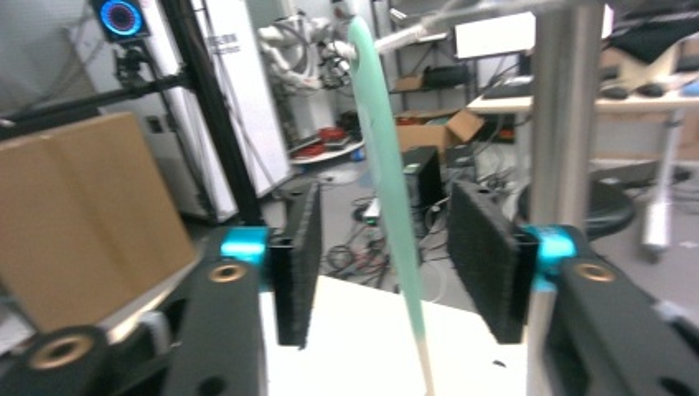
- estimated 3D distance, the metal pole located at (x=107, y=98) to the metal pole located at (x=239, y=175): 0.526 m.
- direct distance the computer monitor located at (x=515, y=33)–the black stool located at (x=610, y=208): 1.025 m.
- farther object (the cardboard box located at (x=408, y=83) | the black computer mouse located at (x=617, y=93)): The cardboard box.
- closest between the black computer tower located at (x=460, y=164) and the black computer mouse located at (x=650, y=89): The black computer mouse.
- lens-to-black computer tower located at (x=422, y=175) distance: 1.768 m.
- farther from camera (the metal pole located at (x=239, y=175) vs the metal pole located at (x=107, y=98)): The metal pole located at (x=239, y=175).
